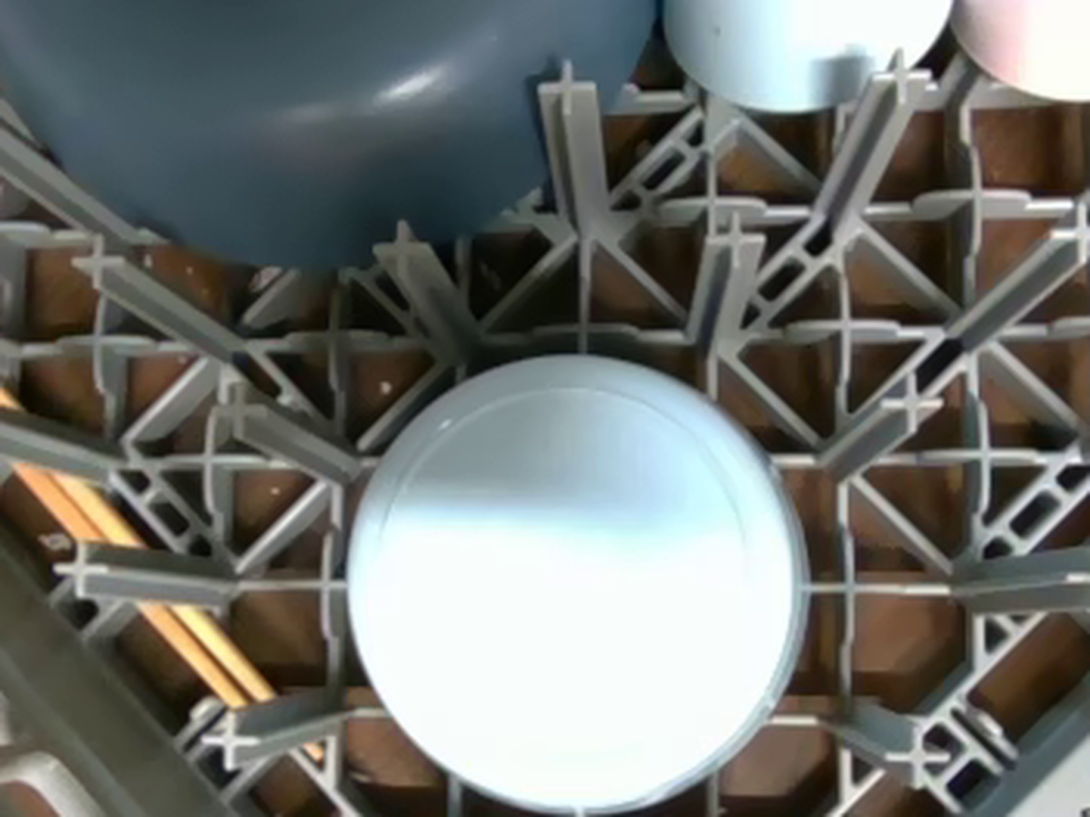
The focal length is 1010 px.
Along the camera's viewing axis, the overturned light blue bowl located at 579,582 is 21.9 centimeters out.
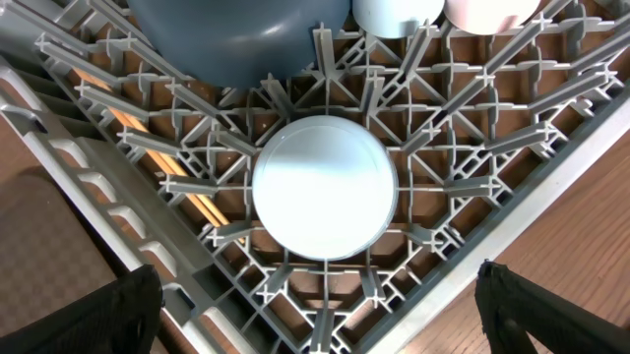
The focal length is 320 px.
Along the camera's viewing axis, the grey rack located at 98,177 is 26.6 centimeters out.
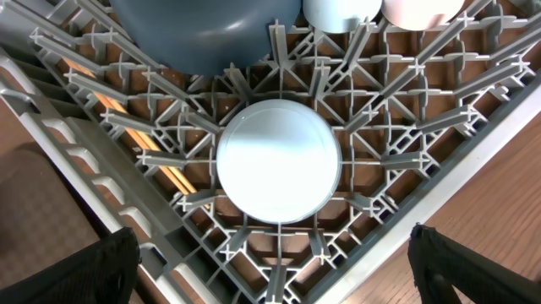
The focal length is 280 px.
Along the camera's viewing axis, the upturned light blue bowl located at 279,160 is 21.9 centimeters out.
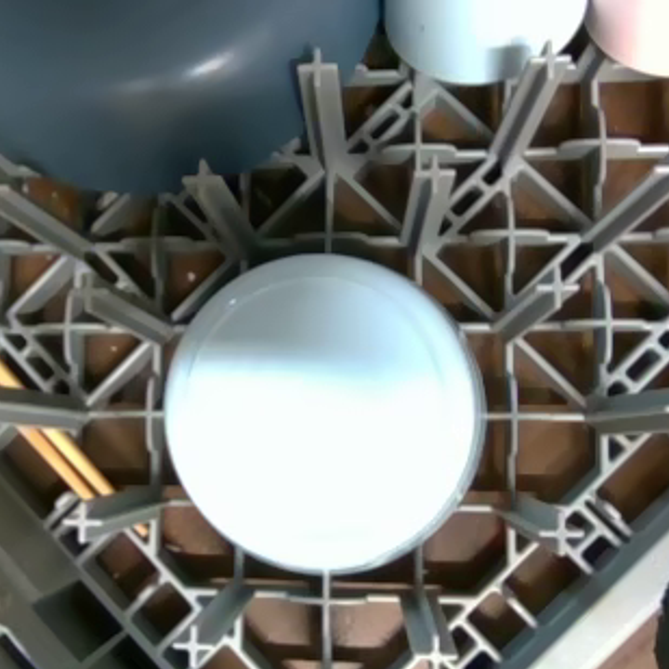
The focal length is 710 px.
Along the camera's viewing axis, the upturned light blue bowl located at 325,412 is 21.9 centimeters out.
